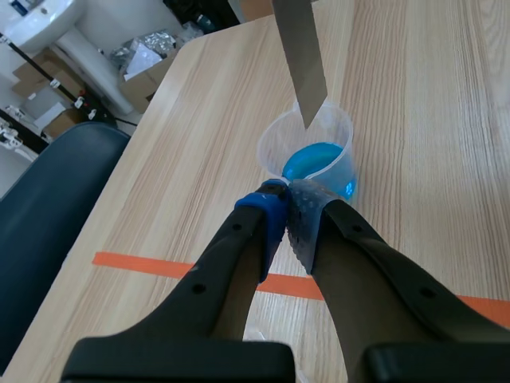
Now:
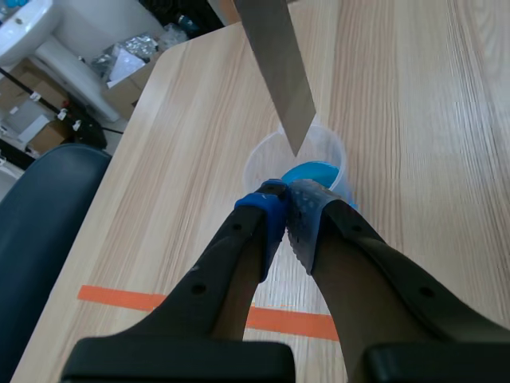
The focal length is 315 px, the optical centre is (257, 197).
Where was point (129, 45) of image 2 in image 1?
[148, 40]
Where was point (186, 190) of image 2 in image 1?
[200, 168]
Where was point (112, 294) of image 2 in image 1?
[126, 259]
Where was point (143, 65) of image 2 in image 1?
[159, 60]
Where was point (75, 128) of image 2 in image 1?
[90, 117]
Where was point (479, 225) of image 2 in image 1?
[471, 204]
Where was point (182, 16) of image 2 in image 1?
[201, 15]
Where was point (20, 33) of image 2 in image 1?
[44, 22]
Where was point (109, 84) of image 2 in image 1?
[126, 77]
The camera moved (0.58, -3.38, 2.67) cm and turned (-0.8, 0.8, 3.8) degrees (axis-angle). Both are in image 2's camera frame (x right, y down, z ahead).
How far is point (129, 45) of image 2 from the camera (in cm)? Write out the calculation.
Same point in image 1: (148, 40)
Lens distortion: small
Corrected for the turn = (148, 40) rotated by (0.8, -0.8, -3.8) degrees = (132, 41)
Shift in y = 41 - 45 = -4 px, too small to triangulate
Estimated depth ~ 206.6 cm
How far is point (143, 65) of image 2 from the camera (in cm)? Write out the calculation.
Same point in image 1: (159, 60)
Lens distortion: small
Corrected for the turn = (159, 60) rotated by (0.8, -0.8, -3.8) degrees = (144, 61)
Shift in y = 61 - 65 = -4 px, too small to triangulate
Estimated depth ~ 198.6 cm
